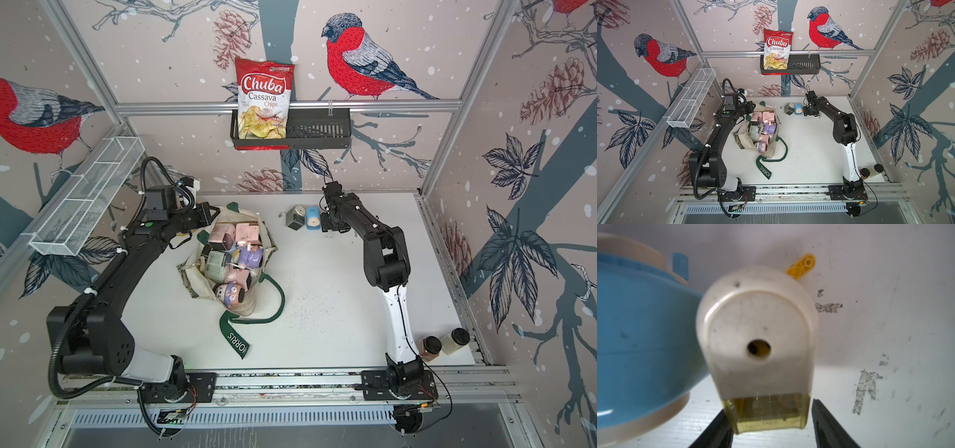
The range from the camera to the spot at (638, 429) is 5.3 centimetres.
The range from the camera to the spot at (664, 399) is 5.6 centimetres.
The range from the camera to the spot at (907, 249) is 12.6 centimetres.
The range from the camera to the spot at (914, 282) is 12.8 centimetres.
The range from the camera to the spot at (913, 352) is 13.2 centimetres.
